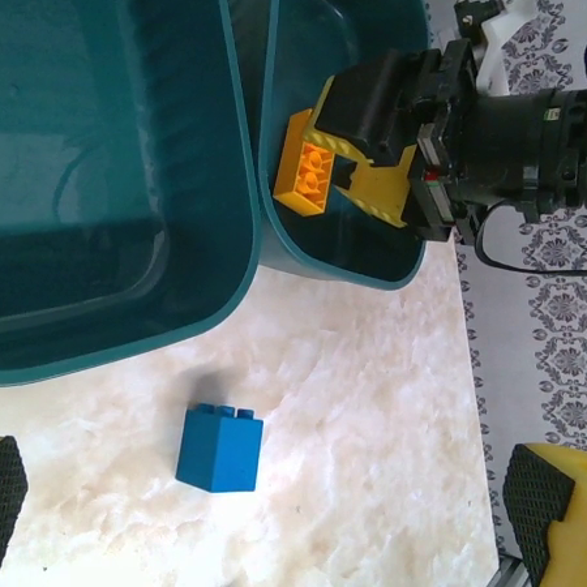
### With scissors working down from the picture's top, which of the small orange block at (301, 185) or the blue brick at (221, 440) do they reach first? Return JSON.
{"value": "the small orange block"}

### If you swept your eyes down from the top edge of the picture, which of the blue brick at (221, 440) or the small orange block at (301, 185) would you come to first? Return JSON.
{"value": "the small orange block"}

